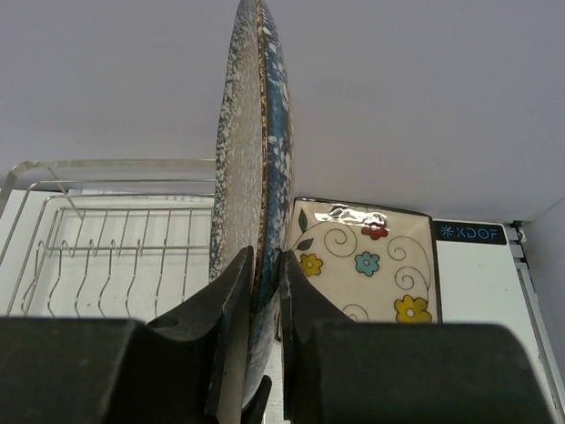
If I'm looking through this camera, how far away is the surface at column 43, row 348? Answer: 0.032 meters from the camera.
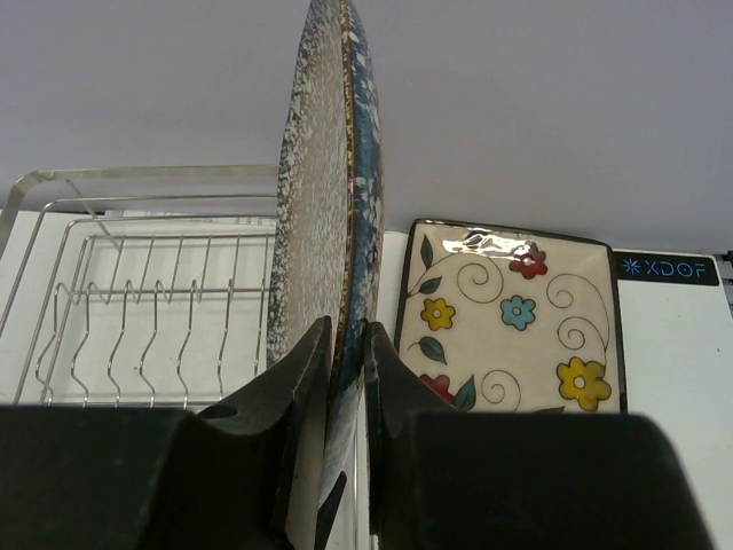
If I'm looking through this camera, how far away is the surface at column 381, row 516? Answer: 0.067 meters from the camera.
